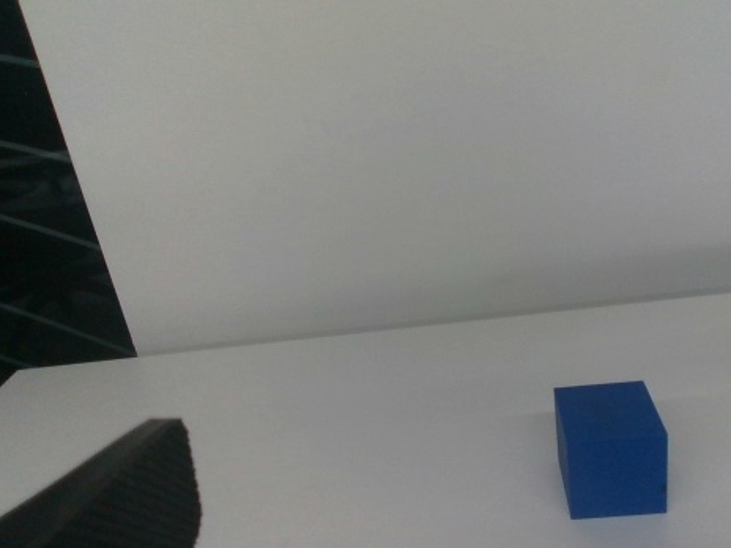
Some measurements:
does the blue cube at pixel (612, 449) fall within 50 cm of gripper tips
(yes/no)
Yes
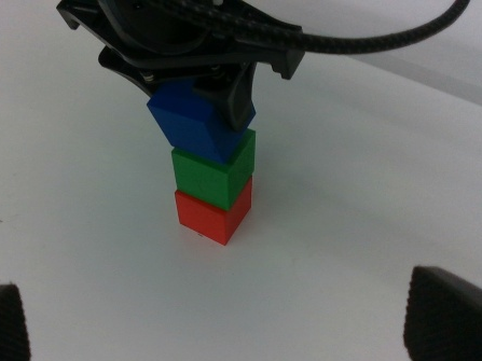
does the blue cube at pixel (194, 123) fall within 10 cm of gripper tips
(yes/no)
No
